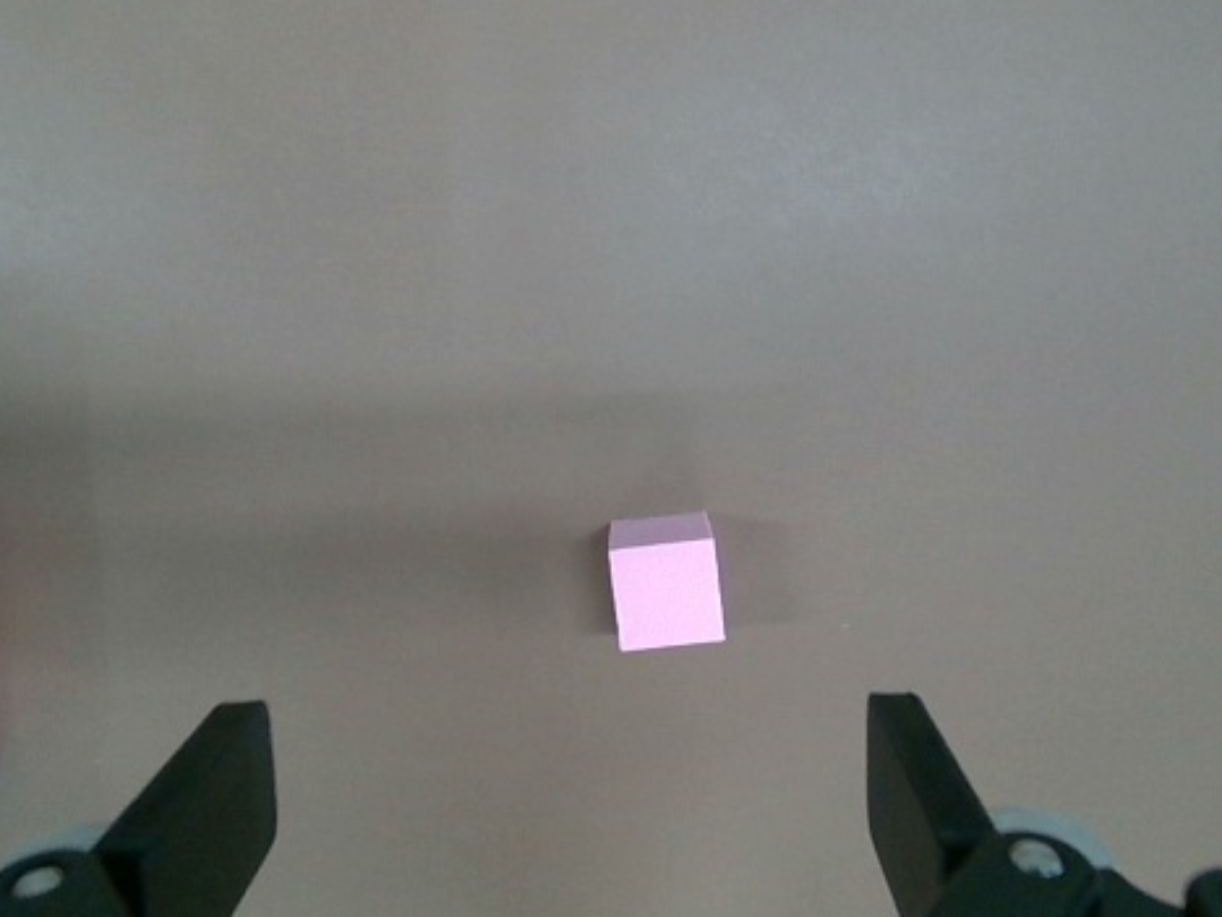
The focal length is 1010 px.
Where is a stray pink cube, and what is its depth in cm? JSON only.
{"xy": [664, 557], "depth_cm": 57.2}
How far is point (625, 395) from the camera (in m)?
0.621
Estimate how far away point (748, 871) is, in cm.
64.8
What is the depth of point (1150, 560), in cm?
62.5
